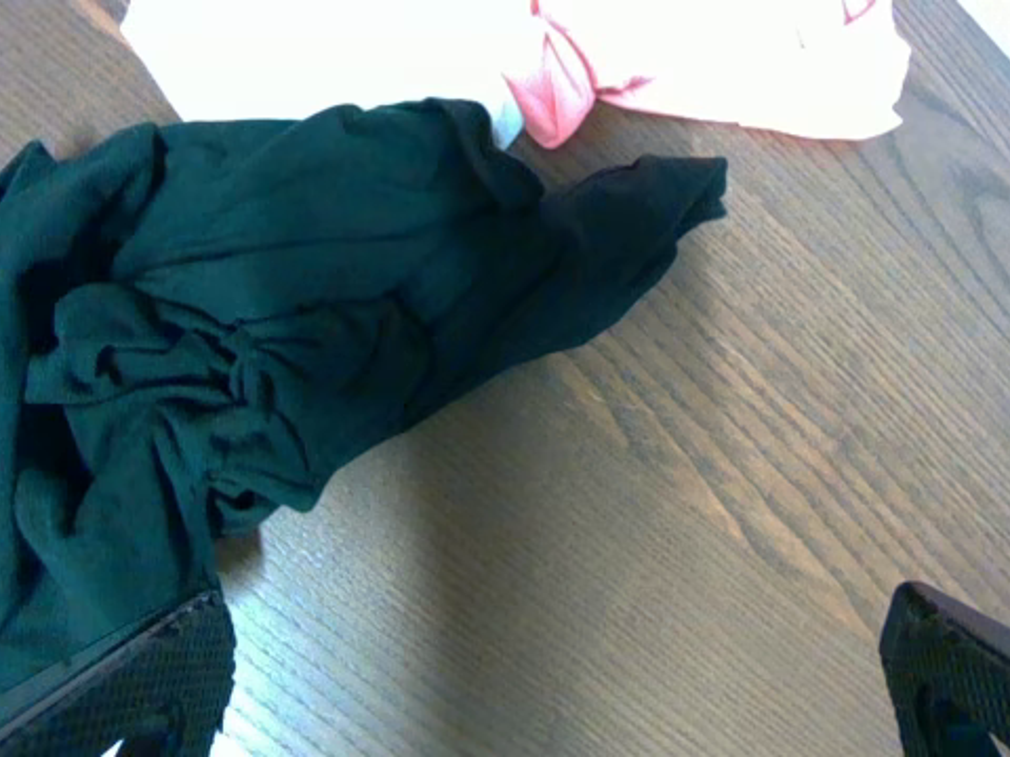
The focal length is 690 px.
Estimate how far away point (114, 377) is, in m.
0.179
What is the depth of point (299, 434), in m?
0.219
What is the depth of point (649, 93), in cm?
31.0
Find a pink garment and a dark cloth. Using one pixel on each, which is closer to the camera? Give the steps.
Pink garment: pixel (788, 66), depth ≈ 33.3 cm
Dark cloth: pixel (217, 295), depth ≈ 19.7 cm
Compare the depths: 19.7 < 33.3
Answer: dark cloth
